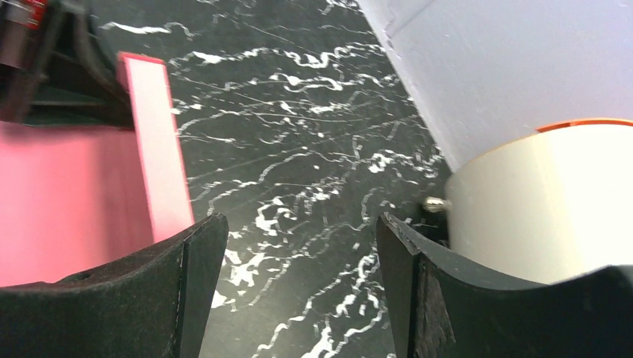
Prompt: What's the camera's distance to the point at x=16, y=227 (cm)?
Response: 20.5

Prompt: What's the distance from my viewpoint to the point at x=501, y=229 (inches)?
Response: 13.1

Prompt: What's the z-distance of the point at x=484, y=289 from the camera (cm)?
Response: 5.7

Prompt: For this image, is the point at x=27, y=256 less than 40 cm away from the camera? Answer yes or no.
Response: Yes

